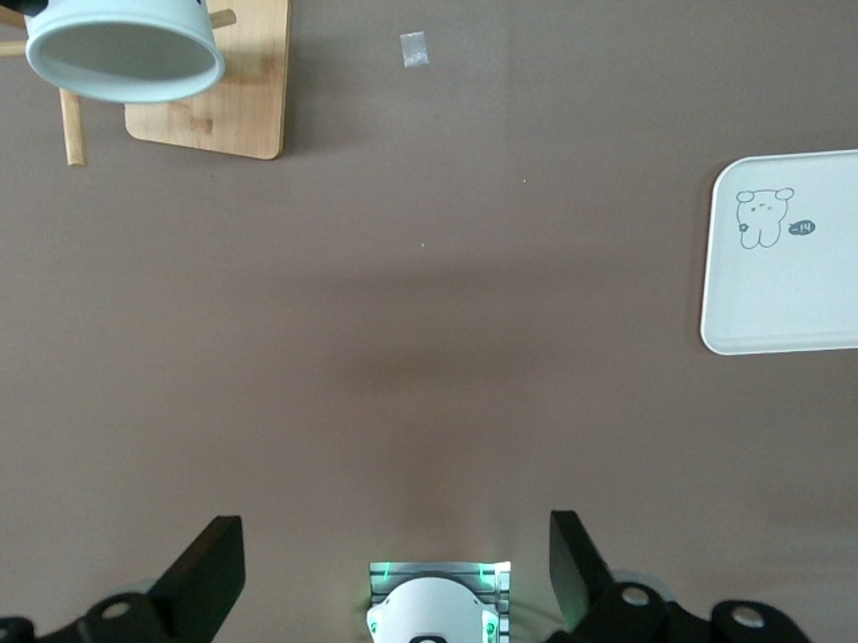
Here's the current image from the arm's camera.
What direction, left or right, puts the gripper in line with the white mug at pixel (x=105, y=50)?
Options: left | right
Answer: left
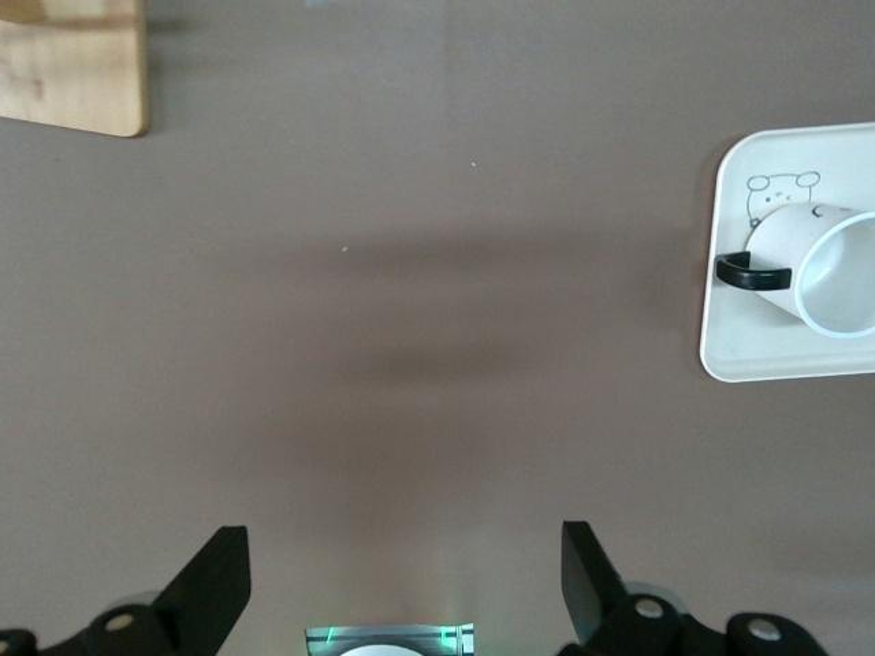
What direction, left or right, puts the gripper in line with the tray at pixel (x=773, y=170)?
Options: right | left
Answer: right
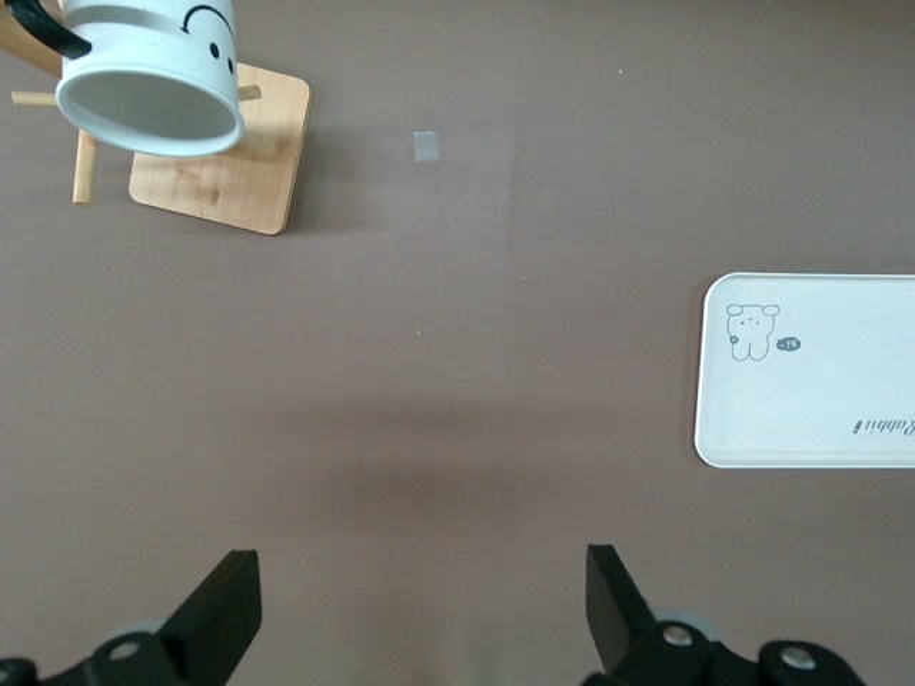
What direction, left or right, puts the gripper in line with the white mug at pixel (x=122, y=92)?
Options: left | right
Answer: left
